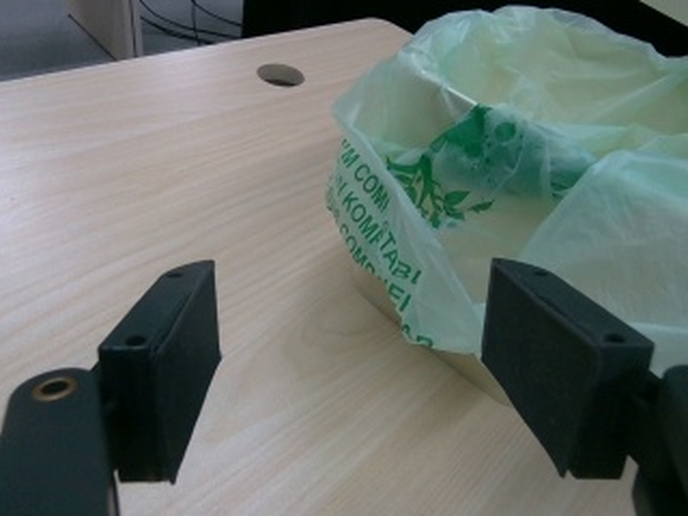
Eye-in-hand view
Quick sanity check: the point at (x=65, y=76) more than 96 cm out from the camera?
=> No.
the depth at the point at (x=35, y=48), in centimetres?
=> 164.1 cm.
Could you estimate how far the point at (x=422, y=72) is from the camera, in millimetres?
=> 199 mm.
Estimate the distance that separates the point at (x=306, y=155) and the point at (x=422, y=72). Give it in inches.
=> 7.9 in.
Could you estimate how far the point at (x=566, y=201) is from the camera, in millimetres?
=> 165 mm.
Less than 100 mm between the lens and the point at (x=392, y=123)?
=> No.
